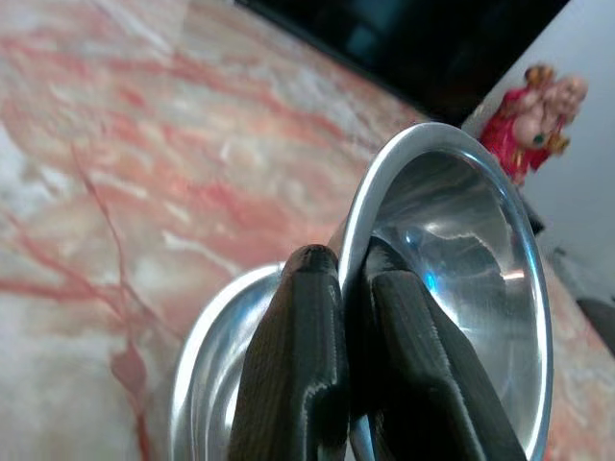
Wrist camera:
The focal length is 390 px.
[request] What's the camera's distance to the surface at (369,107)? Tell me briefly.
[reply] The depth of the surface at (369,107) is 27.9 in.
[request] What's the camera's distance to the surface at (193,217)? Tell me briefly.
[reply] The depth of the surface at (193,217) is 10.7 in.
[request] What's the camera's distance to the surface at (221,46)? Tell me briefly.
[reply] The depth of the surface at (221,46) is 21.3 in.
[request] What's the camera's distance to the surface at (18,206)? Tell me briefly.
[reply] The depth of the surface at (18,206) is 8.3 in.
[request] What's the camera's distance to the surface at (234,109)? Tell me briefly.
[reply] The depth of the surface at (234,109) is 16.6 in.
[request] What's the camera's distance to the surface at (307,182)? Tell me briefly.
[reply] The depth of the surface at (307,182) is 15.3 in.
